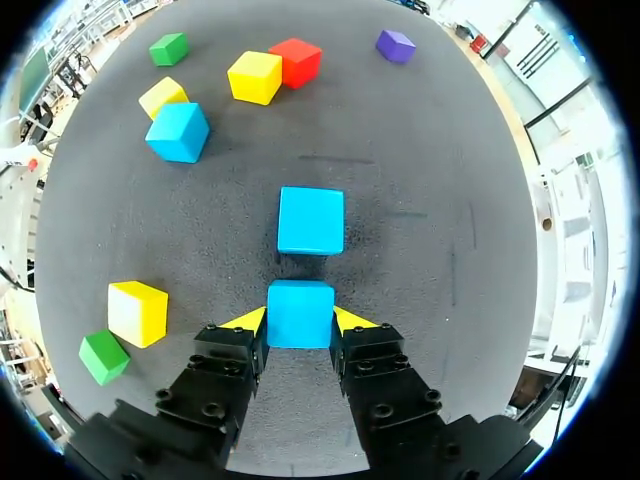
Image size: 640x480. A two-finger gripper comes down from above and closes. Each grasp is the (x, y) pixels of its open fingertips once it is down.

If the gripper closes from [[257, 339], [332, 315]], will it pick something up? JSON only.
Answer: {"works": false, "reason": "misses"}

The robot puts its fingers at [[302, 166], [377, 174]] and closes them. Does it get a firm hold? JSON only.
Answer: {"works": false, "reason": "misses"}

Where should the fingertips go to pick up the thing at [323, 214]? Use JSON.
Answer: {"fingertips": [[261, 226], [350, 230]]}

